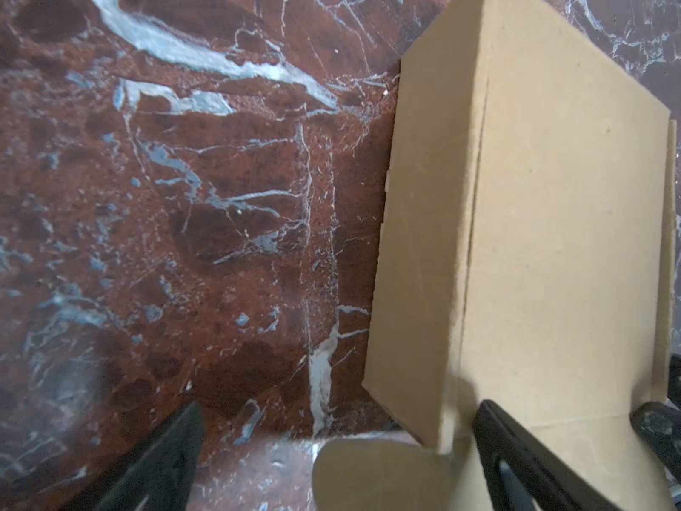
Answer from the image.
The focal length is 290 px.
**the depth at the spot at column 489, row 83? Tell me briefly.**
Estimated at 3.8 inches.

**the depth at the spot at column 627, row 434? Tell me briefly.**
Estimated at 5.5 inches.

**the depth at the spot at column 384, row 317? Tell me briefly.**
Estimated at 4.9 inches.

**the depth at the spot at column 32, row 456? Tell me briefly.**
Estimated at 3.4 inches.

**the depth at the spot at column 199, row 209? Tell me briefly.**
Estimated at 4.1 inches.

**the depth at the spot at column 525, row 360? Tell me briefly.**
Estimated at 4.2 inches.

